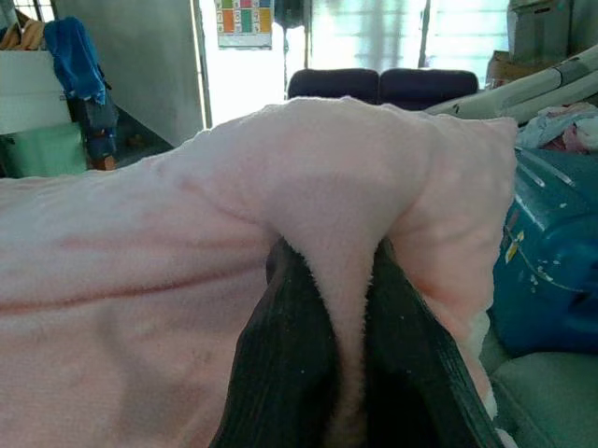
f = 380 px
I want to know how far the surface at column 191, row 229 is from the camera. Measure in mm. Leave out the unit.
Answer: 109
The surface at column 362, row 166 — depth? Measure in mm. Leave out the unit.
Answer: 85
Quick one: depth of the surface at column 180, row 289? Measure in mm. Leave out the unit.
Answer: 107
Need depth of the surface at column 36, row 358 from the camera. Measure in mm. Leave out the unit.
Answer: 100
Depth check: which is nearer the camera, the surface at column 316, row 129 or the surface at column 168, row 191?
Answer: surface at column 316, row 129
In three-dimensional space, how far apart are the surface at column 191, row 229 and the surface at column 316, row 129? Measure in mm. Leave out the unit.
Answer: 46
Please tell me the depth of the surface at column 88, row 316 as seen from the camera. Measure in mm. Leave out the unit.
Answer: 106
